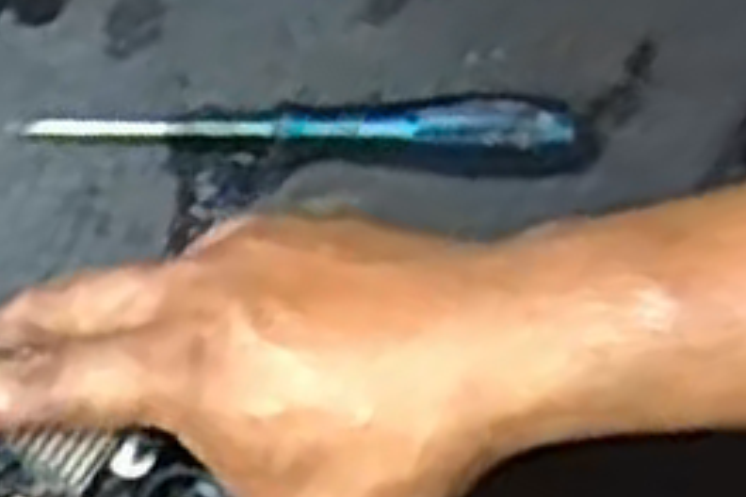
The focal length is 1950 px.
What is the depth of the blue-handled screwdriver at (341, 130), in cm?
70.2
